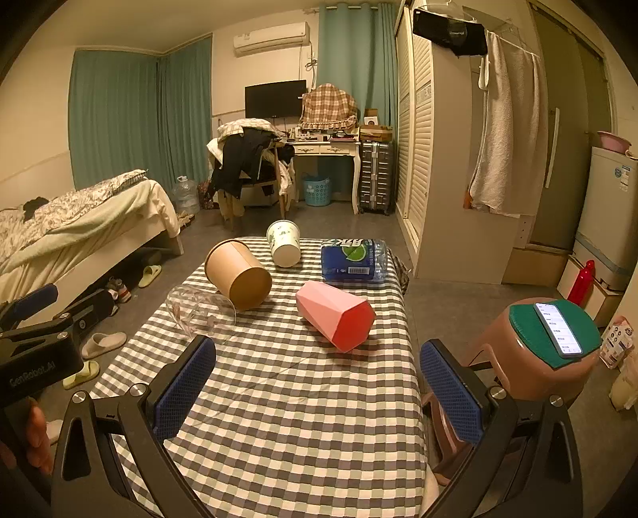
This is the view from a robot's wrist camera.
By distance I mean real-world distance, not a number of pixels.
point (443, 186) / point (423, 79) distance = 0.87 m
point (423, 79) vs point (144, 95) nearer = point (423, 79)
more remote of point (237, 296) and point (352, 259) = point (352, 259)
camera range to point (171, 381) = 0.07 m
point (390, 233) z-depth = 1.94 m
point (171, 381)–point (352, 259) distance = 0.35 m
